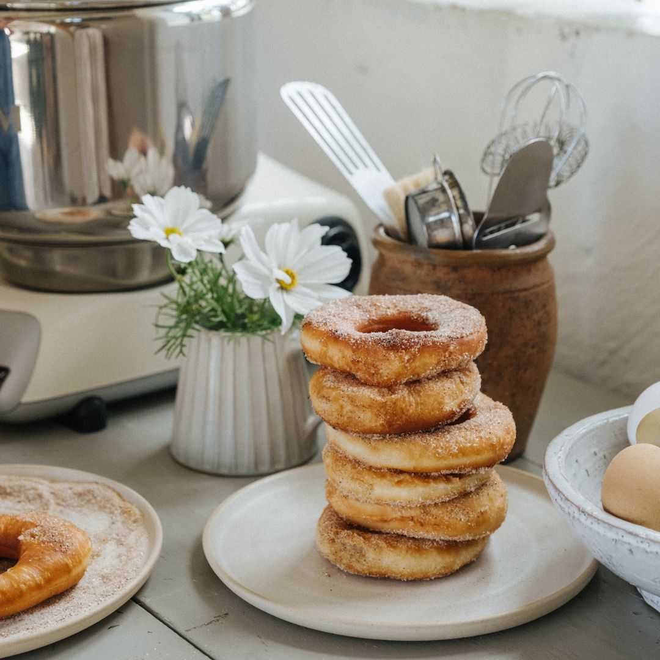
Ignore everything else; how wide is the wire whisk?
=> 3.0 inches.
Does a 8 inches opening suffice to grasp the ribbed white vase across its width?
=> Yep.
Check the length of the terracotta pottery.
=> 5.8 inches.
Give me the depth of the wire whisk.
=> 44.0 inches.
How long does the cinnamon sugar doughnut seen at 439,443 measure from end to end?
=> 3.8 inches.
